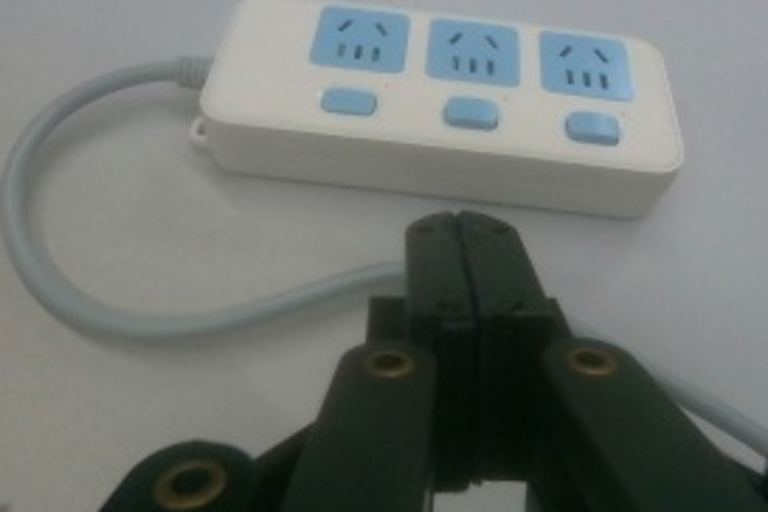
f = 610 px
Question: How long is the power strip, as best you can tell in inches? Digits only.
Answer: 6.5

